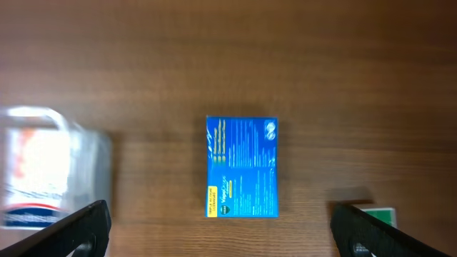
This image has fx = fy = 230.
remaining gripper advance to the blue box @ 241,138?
That'd be 16.1 cm.
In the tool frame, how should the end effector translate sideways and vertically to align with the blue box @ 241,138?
It's 1.6 cm right and 4.8 cm down.
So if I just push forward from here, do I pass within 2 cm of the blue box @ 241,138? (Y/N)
N.
